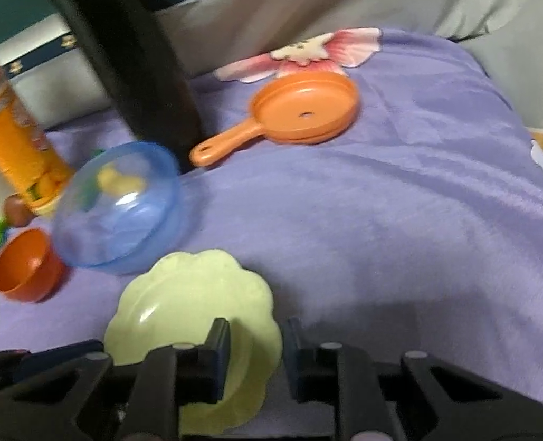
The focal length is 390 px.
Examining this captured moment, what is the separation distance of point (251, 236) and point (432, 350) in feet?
0.447

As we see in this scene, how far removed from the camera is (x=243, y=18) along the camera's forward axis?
0.322m

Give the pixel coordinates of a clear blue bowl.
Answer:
(118, 212)

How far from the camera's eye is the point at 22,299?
0.849 ft

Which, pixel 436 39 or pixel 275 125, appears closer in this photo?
pixel 275 125

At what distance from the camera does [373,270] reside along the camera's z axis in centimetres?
22.0

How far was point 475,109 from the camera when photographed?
288mm

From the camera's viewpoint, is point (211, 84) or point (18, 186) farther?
point (211, 84)

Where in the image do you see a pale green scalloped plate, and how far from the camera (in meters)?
(188,302), 0.173 meters

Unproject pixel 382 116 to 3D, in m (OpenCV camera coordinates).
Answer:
(0.092, -0.086, 0.307)

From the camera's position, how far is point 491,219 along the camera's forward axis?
21.9 centimetres

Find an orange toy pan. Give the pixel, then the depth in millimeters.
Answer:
[304, 103], 341 millimeters

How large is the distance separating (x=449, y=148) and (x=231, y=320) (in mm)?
205

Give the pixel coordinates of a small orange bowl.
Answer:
(27, 265)

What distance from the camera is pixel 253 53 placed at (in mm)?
373

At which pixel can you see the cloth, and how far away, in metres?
(425, 227), 0.228 metres

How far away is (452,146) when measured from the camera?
26.6cm

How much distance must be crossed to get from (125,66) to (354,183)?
0.185 meters

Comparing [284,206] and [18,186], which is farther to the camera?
[18,186]

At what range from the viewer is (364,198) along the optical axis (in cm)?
25.3

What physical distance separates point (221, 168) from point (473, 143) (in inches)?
7.80

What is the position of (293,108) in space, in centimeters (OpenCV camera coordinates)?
(2.0, -9.9, 33.9)
